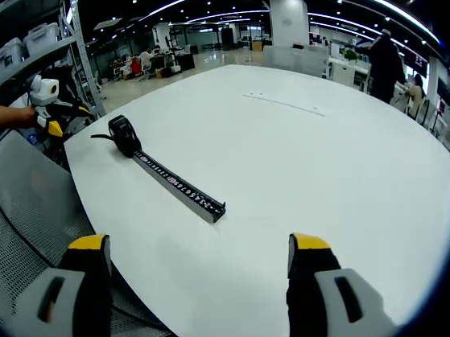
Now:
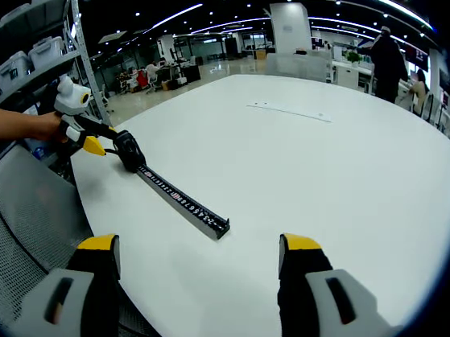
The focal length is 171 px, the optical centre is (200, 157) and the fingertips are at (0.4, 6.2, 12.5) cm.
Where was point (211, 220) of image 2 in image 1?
[207, 204]
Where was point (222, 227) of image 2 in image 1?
[218, 210]
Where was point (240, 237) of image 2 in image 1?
[237, 222]
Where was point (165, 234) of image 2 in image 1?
[161, 218]
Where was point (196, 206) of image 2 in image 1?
[193, 190]
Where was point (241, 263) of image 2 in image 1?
[239, 247]
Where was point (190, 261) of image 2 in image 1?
[187, 245]
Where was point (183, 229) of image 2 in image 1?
[179, 213]
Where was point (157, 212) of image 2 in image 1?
[153, 196]
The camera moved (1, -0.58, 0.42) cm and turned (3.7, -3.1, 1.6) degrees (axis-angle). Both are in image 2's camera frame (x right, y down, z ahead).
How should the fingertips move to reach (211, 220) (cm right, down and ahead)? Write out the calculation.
Same point in image 1: (207, 204)
Lens distortion: small
With the camera's turn undone = (207, 204) rotated by (-3.7, 3.1, -1.6) degrees = (218, 216)
Parallax in x = 218 − 211 = 7 px, too small to triangulate
Depth by eye ≈ 21.7 cm
Right of the camera ≈ 1.5 cm
Down from the camera ≈ 8.4 cm
From the fingertips = (right, down, depth) − fingertips = (1.5, 8.4, 21.7) − (0.4, 6.2, 12.5) = (1.1, 2.2, 9.2) cm
Between the fingers? no
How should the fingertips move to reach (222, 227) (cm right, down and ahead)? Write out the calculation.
Same point in image 1: (218, 210)
Lens distortion: small
With the camera's turn undone = (218, 210) rotated by (-3.7, 3.1, -1.6) degrees = (230, 222)
Parallax in x = 230 − 222 = 8 px, too small to triangulate
Depth by eye ≈ 20.4 cm
Right of the camera ≈ 2.8 cm
Down from the camera ≈ 8.9 cm
From the fingertips = (right, down, depth) − fingertips = (2.8, 8.9, 20.4) − (0.4, 6.2, 12.5) = (2.4, 2.7, 7.9) cm
Between the fingers? no
